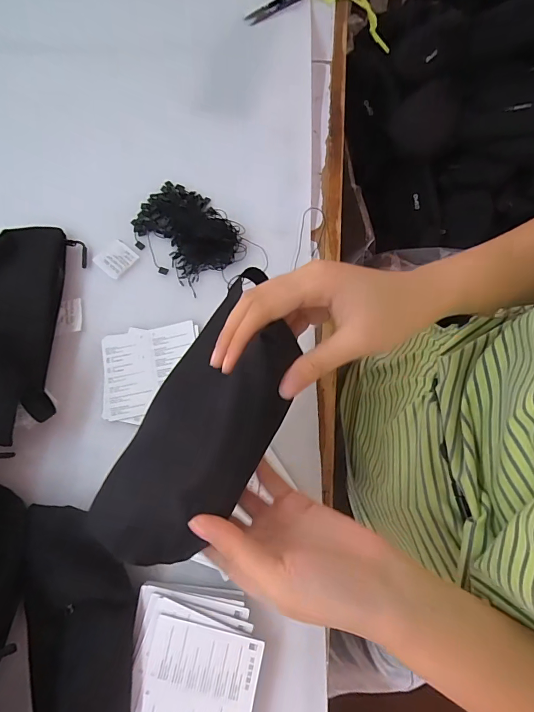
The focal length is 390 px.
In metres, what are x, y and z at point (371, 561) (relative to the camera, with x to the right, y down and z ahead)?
(0.059, 0.117, 0.222)

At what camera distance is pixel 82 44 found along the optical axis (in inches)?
19.91

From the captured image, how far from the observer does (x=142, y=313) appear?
429 mm

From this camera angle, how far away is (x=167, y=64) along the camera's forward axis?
518mm

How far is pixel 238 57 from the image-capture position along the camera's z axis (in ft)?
1.701

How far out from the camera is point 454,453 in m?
0.292

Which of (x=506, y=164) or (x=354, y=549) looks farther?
(x=506, y=164)

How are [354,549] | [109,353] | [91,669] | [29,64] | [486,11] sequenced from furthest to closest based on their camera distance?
[486,11] → [29,64] → [109,353] → [91,669] → [354,549]

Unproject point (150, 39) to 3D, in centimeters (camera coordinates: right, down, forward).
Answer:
(-14.9, -40.6, 50.2)

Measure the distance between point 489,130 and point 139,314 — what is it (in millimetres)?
710

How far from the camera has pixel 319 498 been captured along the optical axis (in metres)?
0.374

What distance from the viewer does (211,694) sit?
311mm

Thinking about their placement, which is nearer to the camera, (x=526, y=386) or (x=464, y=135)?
(x=526, y=386)

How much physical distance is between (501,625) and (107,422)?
356mm

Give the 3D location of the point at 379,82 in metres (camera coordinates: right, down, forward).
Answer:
(0.191, -0.466, 0.668)

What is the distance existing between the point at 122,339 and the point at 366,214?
18.09 inches

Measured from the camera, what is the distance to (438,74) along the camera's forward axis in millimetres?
684

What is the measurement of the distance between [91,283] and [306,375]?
1.032ft

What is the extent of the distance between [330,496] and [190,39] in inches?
22.80

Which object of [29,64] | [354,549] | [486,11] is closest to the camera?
[354,549]

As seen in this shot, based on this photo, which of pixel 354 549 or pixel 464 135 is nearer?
pixel 354 549

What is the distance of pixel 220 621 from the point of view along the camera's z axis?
0.323 meters

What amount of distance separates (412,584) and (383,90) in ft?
2.456
